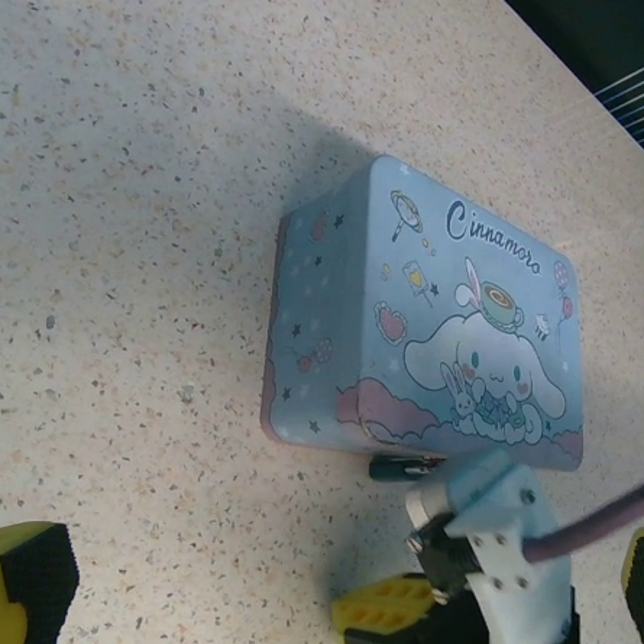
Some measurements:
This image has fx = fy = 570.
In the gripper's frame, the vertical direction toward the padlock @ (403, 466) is down.
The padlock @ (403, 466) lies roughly 8.1 in from the fingertips.
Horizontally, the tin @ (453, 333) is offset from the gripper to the right.
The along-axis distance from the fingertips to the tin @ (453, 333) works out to 6.6 in.
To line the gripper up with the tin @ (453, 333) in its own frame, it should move 1.9 in to the right and 1.6 in down.
